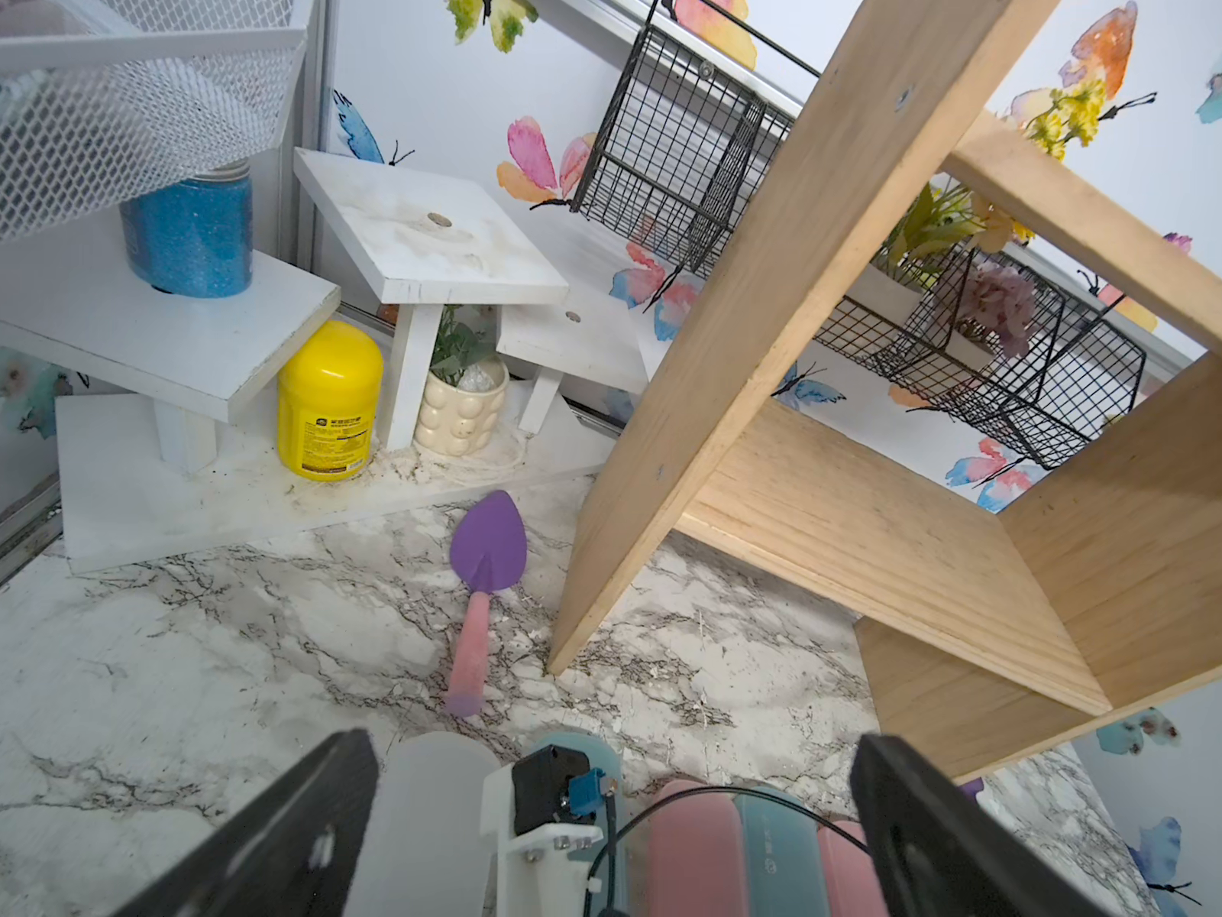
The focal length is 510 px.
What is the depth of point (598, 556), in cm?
41.7
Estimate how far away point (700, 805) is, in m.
0.421
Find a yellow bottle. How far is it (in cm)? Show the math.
Location: (333, 374)
Edges: (313, 479), (339, 321)
Span in the image = √((339 − 313)² + (479 − 321)²) = 160 px
Real span ≈ 12.8 cm
Depth = focal length × real span / span in the image = 510 × 12.8 / 160 = 40.8 cm
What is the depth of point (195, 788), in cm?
30.0
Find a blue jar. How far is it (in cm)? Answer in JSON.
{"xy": [190, 224], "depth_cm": 29.9}
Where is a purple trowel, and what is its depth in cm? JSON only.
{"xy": [491, 549], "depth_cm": 48.9}
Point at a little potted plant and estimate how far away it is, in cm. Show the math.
Location: (450, 434)
Edges: (450, 456), (478, 333)
Span in the image = √((478 − 450)² + (456 − 333)²) = 126 px
Real span ≈ 12.2 cm
Depth = focal length × real span / span in the image = 510 × 12.2 / 126 = 49.4 cm
